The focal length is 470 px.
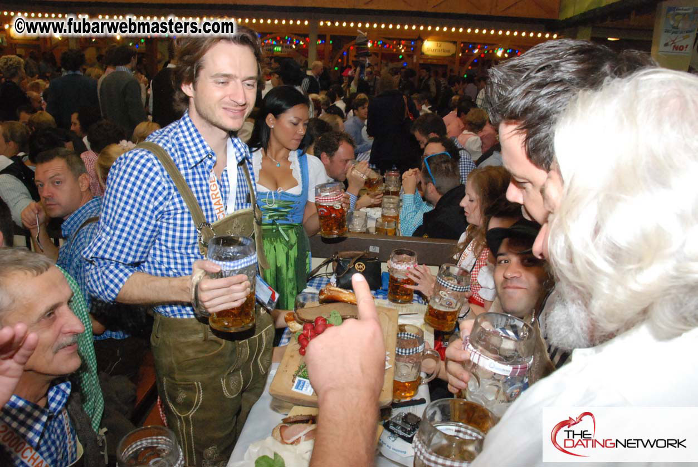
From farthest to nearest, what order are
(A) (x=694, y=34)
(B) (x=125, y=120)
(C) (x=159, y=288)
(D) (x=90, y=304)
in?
1. (A) (x=694, y=34)
2. (B) (x=125, y=120)
3. (D) (x=90, y=304)
4. (C) (x=159, y=288)

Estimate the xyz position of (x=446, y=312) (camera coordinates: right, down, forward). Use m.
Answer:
(0.41, 0.33, 1.97)

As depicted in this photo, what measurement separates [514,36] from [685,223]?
46.9 ft

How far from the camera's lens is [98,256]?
57.8 inches

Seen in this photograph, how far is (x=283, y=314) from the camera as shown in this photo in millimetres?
2100

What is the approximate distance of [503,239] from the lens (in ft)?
6.71

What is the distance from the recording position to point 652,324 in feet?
2.35

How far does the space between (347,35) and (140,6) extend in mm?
5710

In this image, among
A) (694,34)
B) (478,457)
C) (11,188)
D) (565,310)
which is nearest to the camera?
(478,457)

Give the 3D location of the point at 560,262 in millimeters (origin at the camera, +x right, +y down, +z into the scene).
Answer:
(356, 49, 798)

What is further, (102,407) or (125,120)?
(125,120)

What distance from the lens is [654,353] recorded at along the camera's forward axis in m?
0.70

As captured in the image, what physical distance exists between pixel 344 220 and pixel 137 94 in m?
3.85

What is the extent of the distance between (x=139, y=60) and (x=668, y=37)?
30.2ft

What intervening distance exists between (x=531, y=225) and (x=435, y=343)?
639 mm

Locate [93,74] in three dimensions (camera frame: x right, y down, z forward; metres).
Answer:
(-3.82, -2.38, 7.09)

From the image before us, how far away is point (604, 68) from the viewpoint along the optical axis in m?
1.04

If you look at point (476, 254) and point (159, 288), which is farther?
point (476, 254)

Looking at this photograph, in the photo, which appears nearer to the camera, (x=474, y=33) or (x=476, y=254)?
(x=476, y=254)

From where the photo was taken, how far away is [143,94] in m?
7.29

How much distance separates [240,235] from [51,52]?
1468 centimetres

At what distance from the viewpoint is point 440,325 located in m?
2.02

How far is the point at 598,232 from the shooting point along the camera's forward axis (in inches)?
29.1
